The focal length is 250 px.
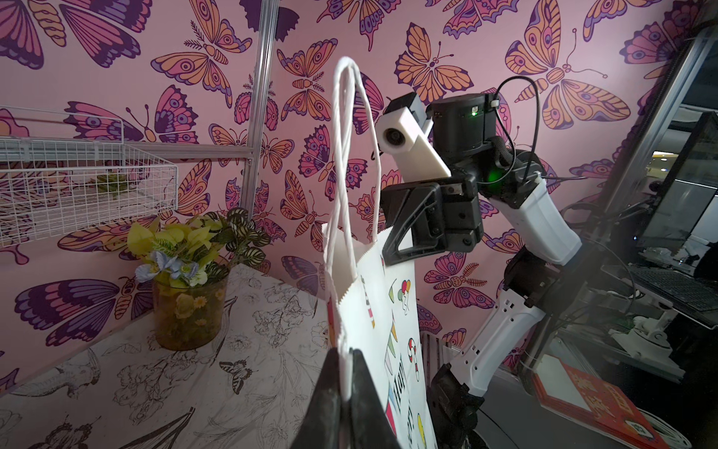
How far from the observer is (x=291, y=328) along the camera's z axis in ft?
2.35

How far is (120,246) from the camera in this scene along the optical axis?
553mm

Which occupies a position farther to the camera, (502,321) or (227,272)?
(227,272)

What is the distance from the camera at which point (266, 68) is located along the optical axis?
2.574 feet

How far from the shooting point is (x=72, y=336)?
1.664ft

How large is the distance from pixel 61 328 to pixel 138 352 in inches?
5.77

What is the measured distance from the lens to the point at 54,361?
482mm

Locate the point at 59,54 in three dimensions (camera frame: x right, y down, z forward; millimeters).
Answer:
(-502, -266, 390)

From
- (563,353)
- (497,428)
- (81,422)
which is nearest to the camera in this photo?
(81,422)

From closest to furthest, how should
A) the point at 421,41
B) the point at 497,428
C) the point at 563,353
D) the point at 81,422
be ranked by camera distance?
the point at 81,422
the point at 497,428
the point at 421,41
the point at 563,353

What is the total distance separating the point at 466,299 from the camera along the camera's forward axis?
78.7 cm

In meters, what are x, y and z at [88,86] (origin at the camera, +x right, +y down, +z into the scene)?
(-0.500, -0.239, 0.435)

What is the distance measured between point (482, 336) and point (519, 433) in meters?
0.30

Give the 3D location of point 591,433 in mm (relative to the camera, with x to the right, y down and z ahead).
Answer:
(571, 481, 664)

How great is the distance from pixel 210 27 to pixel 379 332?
0.81 metres

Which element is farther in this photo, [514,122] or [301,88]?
[301,88]

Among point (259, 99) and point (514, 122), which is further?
point (259, 99)

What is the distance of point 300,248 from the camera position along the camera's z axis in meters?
0.90

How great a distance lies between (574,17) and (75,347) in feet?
4.20

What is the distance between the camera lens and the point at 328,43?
72.8 cm

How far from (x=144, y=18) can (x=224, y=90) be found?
223 millimetres

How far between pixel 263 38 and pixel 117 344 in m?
0.85

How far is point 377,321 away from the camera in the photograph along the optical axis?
0.15 m
